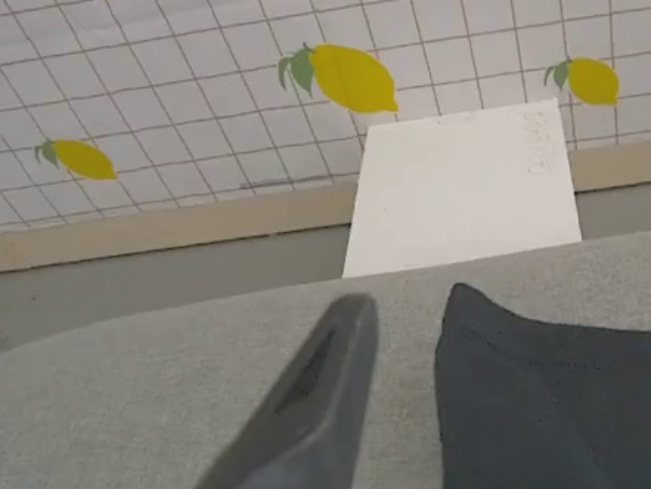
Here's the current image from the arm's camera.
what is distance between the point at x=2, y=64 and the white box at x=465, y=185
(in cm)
approx. 51.5 cm
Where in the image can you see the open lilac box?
There isn't an open lilac box in this view.
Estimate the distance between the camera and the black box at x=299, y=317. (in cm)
I don't see a black box.
